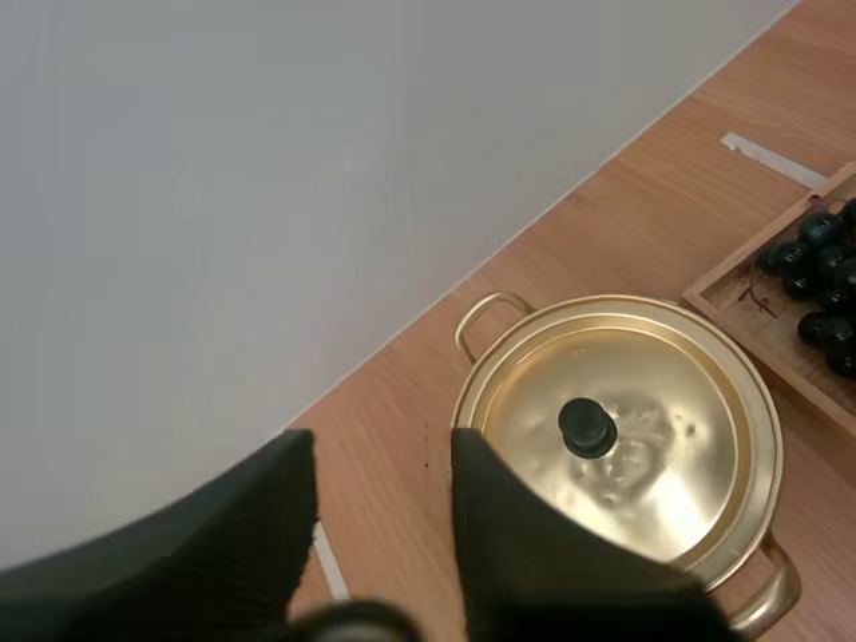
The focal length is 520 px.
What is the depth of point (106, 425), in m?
0.376
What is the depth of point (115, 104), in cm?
25.3
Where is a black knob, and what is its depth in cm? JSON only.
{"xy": [586, 427], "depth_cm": 25.4}
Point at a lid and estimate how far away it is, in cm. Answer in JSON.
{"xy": [619, 404], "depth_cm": 27.8}
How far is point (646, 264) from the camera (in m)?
0.391
